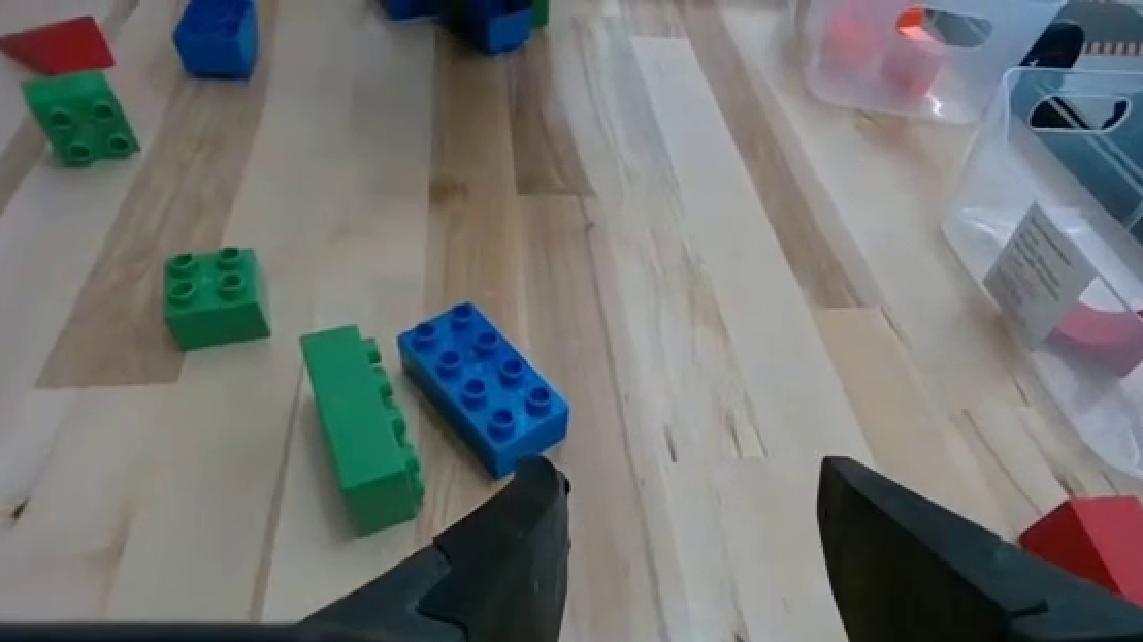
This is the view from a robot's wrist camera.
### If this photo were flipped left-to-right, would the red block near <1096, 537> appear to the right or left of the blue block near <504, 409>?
left

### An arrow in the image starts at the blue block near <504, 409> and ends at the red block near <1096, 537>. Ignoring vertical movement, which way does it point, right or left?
right

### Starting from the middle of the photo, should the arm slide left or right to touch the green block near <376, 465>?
left

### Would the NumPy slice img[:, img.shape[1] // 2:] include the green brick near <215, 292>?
no

